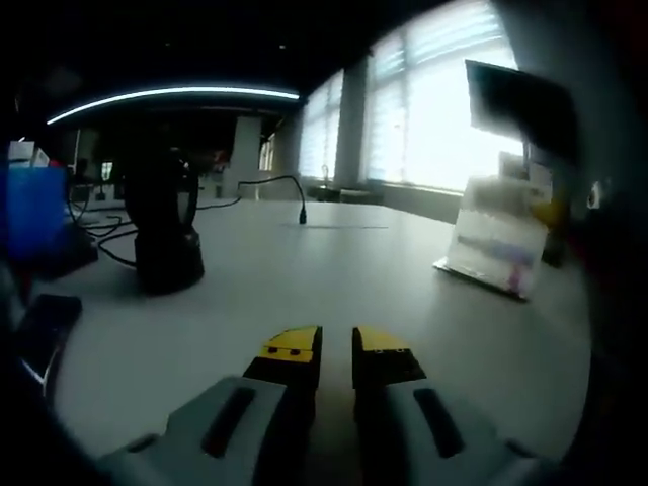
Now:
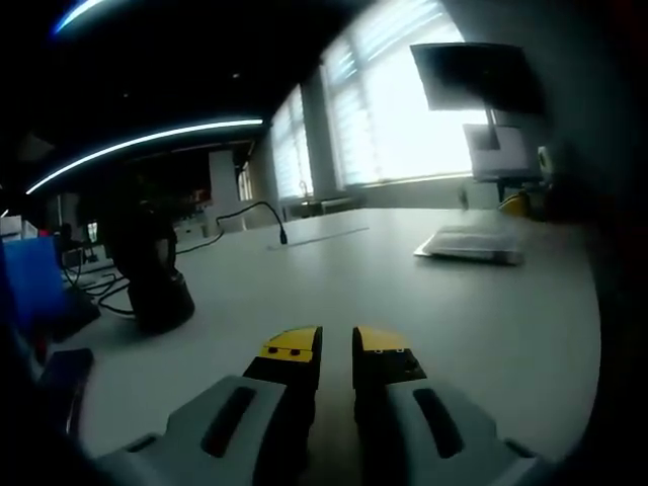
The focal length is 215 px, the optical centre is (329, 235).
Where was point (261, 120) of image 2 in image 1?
[297, 96]
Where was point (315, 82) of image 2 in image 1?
[359, 71]
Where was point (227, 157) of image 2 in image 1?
[255, 124]
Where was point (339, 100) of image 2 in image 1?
[380, 95]
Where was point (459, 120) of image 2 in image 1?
[497, 146]
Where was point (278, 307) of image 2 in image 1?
[294, 289]
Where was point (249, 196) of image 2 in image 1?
[269, 167]
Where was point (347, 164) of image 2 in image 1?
[374, 159]
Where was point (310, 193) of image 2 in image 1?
[330, 178]
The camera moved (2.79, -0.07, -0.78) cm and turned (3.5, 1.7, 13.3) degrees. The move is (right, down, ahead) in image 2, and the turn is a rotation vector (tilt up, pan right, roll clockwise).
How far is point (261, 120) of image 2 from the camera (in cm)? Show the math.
In image 1: (297, 96)
Lens distortion: too large to triangulate
Depth: about 353.4 cm
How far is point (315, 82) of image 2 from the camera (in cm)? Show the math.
In image 1: (359, 71)
Lens distortion: too large to triangulate
Depth: about 224.5 cm
